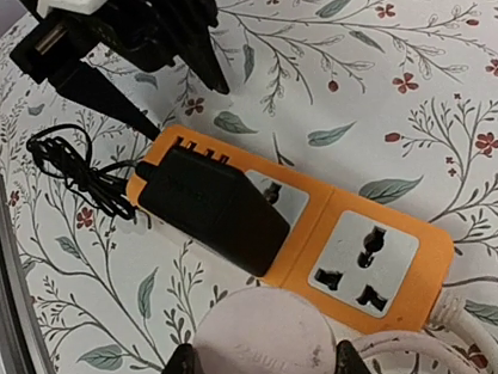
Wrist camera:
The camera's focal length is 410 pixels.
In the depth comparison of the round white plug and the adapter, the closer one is the round white plug.
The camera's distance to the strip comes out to 5.5 in.
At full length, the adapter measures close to 2.3 in.
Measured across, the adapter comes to 1.1 in.
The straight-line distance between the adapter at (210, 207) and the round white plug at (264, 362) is 2.2 in.
